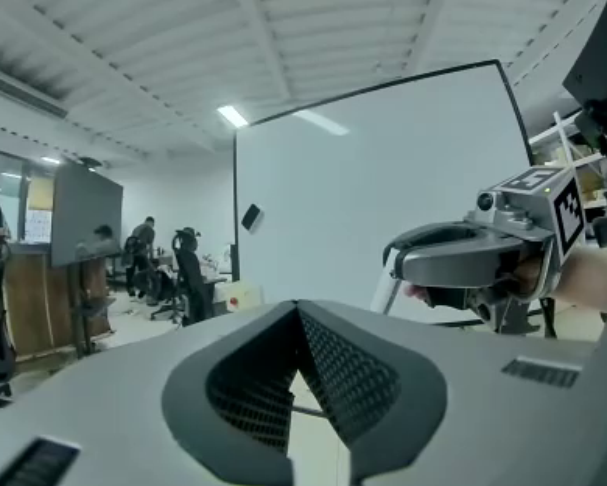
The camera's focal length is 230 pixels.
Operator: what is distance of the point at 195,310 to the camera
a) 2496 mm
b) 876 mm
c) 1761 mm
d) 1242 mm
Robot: c
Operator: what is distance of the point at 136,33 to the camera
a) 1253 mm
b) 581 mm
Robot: a
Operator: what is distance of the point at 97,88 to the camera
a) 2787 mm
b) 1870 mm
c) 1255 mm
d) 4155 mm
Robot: b
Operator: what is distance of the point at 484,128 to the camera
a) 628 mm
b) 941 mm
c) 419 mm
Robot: a
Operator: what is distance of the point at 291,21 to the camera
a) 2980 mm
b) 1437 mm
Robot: b
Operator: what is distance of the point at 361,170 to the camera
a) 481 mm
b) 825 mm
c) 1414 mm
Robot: b
